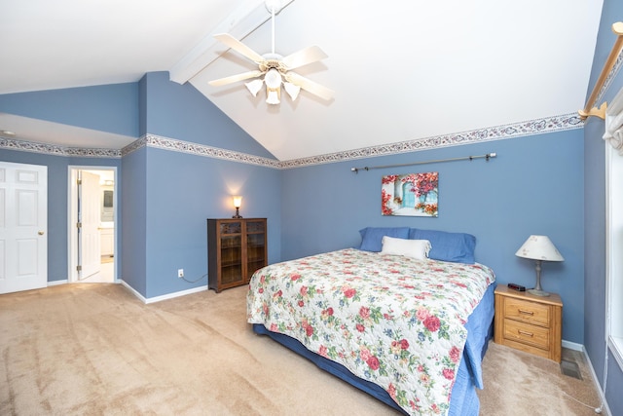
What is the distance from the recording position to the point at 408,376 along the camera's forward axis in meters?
1.48

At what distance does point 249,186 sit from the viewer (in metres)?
4.70

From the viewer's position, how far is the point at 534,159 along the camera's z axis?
106 inches

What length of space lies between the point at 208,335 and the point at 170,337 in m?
0.36

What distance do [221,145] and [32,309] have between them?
10.4 ft

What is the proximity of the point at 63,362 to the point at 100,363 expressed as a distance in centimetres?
30

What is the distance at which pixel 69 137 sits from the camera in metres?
3.68

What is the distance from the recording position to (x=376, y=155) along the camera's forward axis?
3922 mm

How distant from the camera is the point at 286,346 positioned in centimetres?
234

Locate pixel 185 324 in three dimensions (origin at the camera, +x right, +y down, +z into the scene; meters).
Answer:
(-1.37, 1.27, 2.82)

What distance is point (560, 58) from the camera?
220 cm

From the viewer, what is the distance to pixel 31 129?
3.32 metres

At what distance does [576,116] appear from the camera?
2.48m

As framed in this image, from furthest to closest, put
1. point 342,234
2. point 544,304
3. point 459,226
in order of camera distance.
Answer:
point 342,234 → point 459,226 → point 544,304

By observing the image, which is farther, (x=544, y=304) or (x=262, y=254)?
(x=262, y=254)

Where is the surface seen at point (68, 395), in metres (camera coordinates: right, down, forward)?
(-1.64, 1.26, 1.75)

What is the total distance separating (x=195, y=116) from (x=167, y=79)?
1.87 ft

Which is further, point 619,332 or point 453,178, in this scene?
point 453,178

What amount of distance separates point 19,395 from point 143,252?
1926 millimetres

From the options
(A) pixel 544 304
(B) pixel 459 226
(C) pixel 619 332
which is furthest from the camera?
(B) pixel 459 226

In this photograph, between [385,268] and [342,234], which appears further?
[342,234]

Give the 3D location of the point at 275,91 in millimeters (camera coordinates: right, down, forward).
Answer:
(-305, -1003, 2225)

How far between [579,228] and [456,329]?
2.14 m
